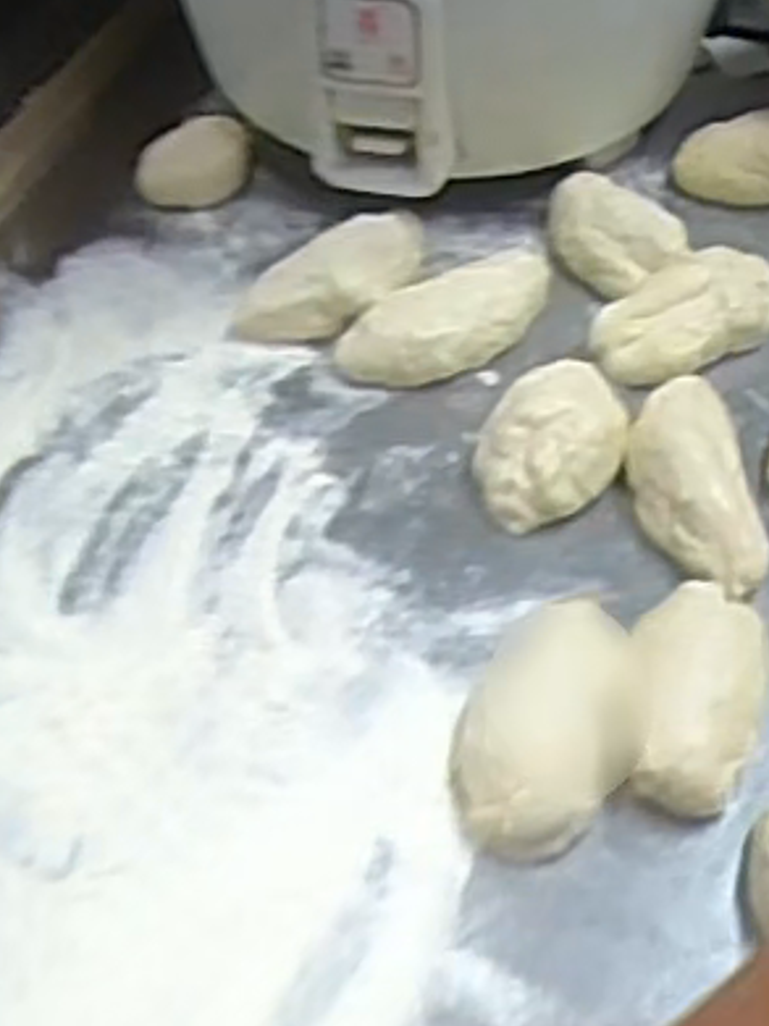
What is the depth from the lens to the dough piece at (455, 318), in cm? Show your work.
Edge pixels: (332, 363), (548, 288)
Physical span parallel to the image plane ≈ 11.2 cm
Span in the image = √((548 − 332)² + (363 − 288)²) = 229 px
Focal length ≈ 1550 px
Distance = focal length × physical span / span in the image = 1550 × 11.2 / 229 = 75.8 cm
